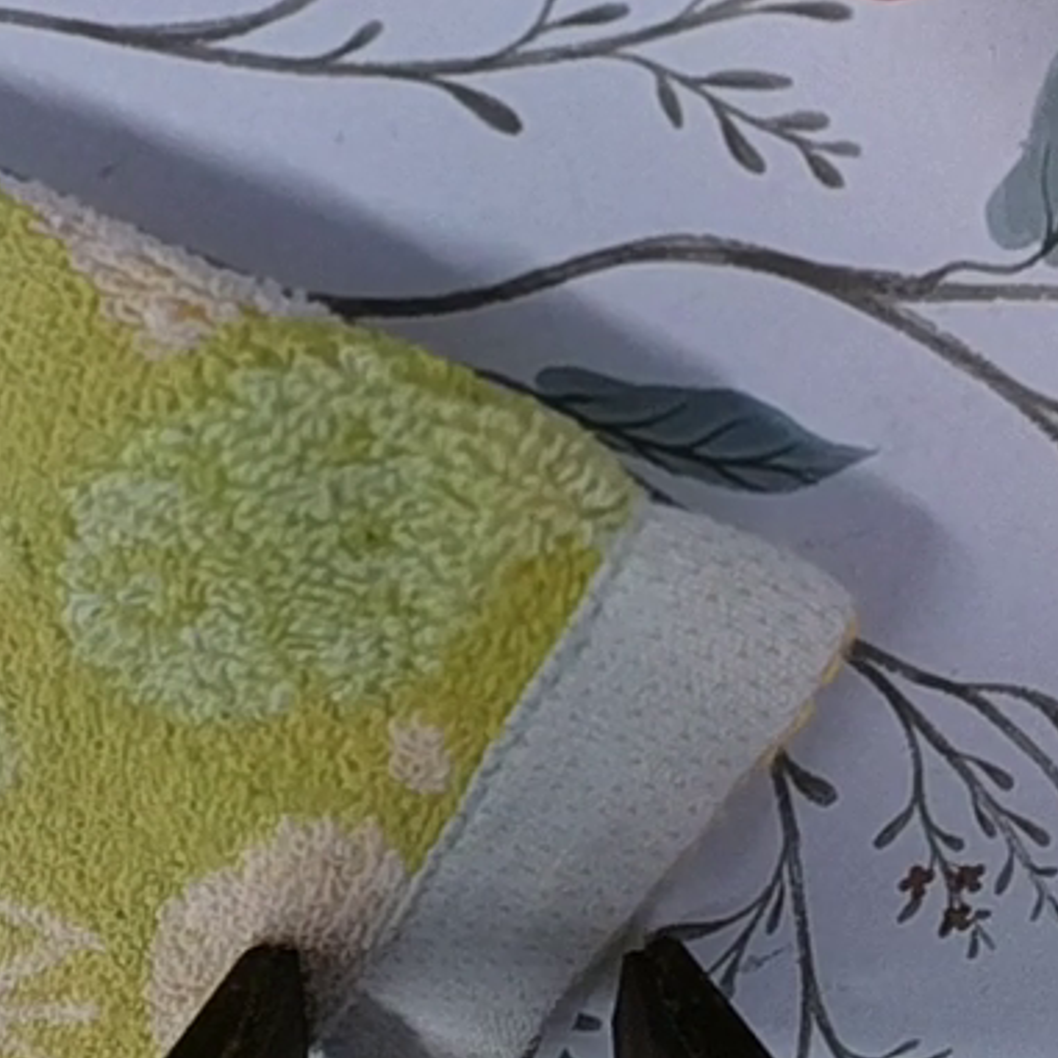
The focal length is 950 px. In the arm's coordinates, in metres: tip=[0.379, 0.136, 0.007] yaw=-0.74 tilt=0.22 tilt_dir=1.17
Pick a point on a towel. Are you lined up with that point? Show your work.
Towel: pixel (65, 617)
Spot straight below the gripper: (462, 982)
Offset right in the image ≈ -0.035 m
Offset up in the image ≈ 0.044 m
Image right, in the arm's axes = (cos(yaw), sin(yaw)) = (cos(-0.74), sin(-0.74)) = (0.738, -0.674)
Image up, in the arm's axes = (-sin(yaw), cos(yaw)) = (0.674, 0.738)
Move = offset right × image right + offset up × image up = -0.035 × (0.738, -0.674) + 0.044 × (0.674, 0.738) = (0.004, 0.056) m
New position = tip + move = (0.379, 0.136) + (0.004, 0.056) = (0.383, 0.192) m
Length of the move = √(0.004² + 0.056²) = 0.056 m
Lined up (within 0.02 m)? 0.056 ≥ 0.02, so no
